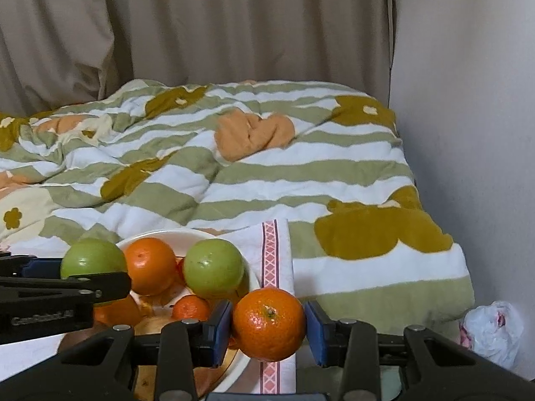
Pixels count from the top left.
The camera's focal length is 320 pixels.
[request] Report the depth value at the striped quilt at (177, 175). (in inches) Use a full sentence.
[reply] From where the picture was taken, the striped quilt at (177, 175) is about 27.2 inches away.
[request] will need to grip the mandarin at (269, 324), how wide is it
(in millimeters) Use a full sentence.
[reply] A grasp on the mandarin at (269, 324) requires a jaw opening of about 31 millimeters.
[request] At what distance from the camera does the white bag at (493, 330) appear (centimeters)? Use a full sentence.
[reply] In this image, the depth of the white bag at (493, 330) is roughly 49.8 centimeters.
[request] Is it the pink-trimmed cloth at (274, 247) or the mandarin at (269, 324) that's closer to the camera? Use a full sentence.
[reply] Looking at the pink-trimmed cloth at (274, 247) and the mandarin at (269, 324), the camera sits closer to the mandarin.
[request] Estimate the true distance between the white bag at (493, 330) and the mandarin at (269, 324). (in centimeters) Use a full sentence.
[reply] Between the white bag at (493, 330) and the mandarin at (269, 324), the distance is 62.0 centimeters.
